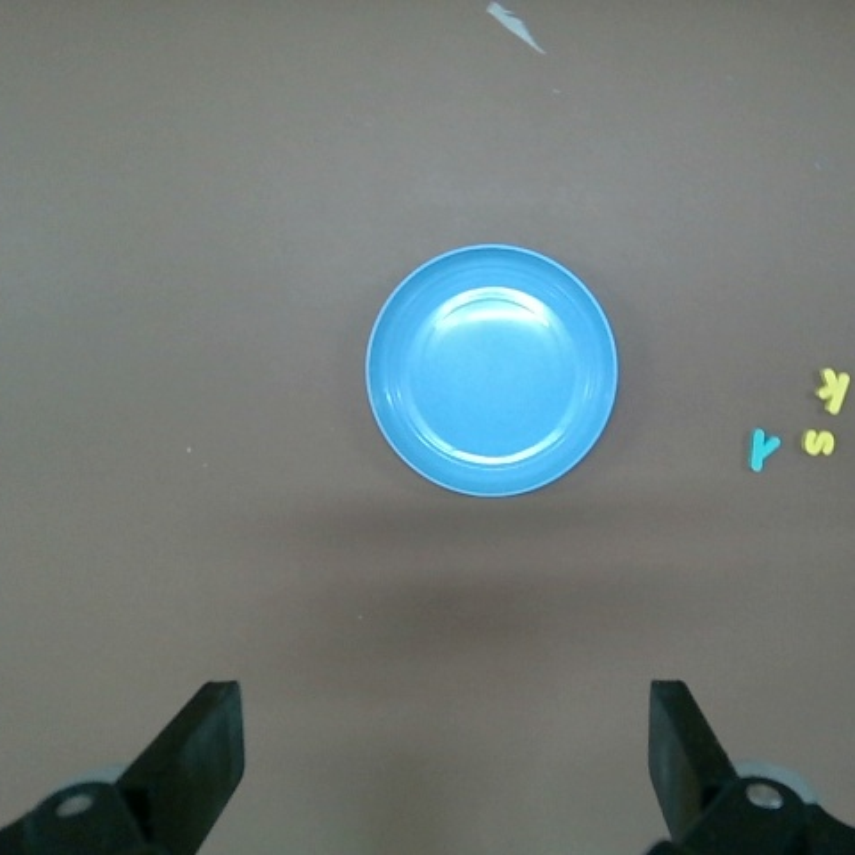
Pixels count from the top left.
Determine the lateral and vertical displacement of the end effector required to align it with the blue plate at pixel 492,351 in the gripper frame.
right: 0.4 inches; up: 3.7 inches
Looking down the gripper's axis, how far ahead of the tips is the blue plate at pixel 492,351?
15.8 inches
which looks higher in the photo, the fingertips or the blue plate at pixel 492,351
the blue plate at pixel 492,351
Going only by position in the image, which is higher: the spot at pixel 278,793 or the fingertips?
the fingertips
